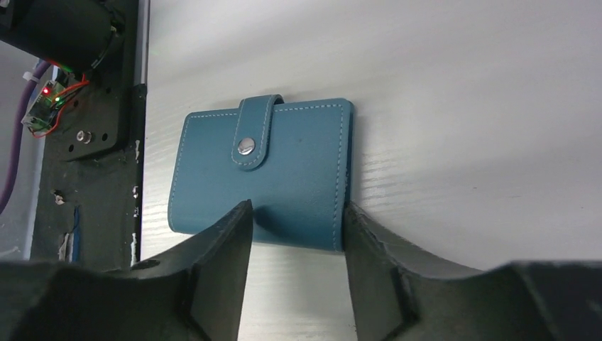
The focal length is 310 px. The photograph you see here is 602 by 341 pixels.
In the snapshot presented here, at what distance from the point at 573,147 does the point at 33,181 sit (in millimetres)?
380

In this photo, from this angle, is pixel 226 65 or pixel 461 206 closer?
pixel 461 206

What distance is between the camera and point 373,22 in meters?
0.172

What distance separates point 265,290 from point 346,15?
0.534 ft

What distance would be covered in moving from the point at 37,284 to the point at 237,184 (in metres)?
0.129

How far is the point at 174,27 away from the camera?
24.2 cm

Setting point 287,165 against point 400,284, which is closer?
point 400,284

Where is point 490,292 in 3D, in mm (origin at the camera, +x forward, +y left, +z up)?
(38, -24, -15)

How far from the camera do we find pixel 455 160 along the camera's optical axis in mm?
140

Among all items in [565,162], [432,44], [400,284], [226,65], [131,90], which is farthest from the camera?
[131,90]

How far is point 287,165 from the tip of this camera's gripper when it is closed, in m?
0.020

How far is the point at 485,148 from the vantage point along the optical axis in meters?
0.136

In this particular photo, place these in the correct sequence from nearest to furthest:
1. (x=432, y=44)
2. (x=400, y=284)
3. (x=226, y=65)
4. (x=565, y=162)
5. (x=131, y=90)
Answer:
(x=400, y=284)
(x=565, y=162)
(x=432, y=44)
(x=226, y=65)
(x=131, y=90)

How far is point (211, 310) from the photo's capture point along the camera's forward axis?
0.079 m

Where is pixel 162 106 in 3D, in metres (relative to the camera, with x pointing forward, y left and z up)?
(0.228, 0.102, 0.048)

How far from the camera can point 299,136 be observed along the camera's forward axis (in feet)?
0.504

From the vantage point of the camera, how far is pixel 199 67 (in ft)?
0.725

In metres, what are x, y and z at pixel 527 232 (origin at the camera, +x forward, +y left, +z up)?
(0.124, -0.093, -0.025)

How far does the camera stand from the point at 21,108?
29.0cm

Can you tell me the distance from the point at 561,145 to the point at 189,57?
22.8 cm

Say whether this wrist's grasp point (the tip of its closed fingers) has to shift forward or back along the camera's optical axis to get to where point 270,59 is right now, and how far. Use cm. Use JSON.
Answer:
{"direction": "forward", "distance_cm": 4.6}

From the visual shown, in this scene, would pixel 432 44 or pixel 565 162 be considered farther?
pixel 432 44

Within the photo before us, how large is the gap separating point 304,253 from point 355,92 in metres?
0.090

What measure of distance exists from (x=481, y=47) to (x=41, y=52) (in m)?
0.283

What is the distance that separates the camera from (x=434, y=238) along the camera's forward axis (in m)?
0.137

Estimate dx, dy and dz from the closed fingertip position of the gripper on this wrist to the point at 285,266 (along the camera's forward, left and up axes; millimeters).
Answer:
(14, 6, -34)

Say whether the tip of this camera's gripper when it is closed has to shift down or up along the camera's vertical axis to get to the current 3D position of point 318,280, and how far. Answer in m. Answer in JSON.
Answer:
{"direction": "down", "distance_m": 0.038}
